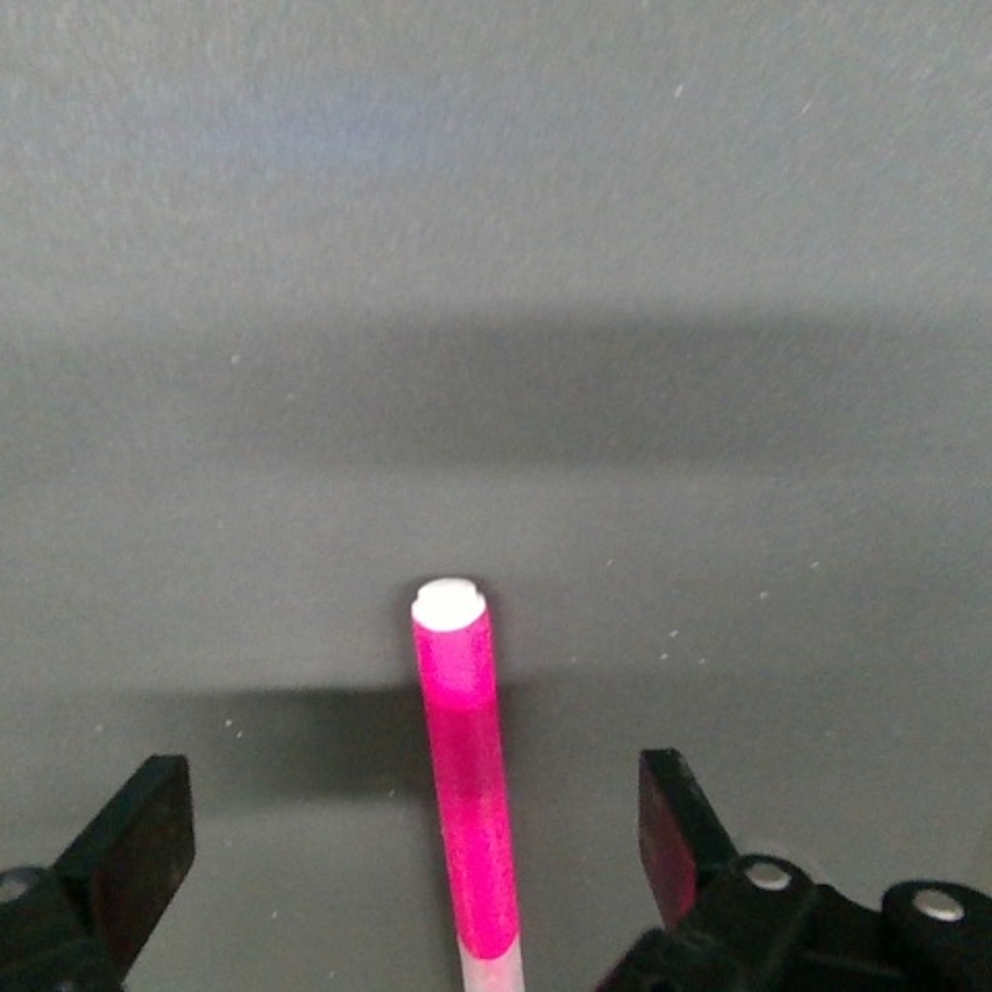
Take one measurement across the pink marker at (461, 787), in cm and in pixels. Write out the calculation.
Physical size ≈ 1.5 cm
Endpoints: (436, 790), (503, 782)
Size in pixels = √((503 − 436)² + (790 − 782)²) = 67 px
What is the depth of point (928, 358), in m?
0.16
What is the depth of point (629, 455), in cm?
16.6
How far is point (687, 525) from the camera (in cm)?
17.2
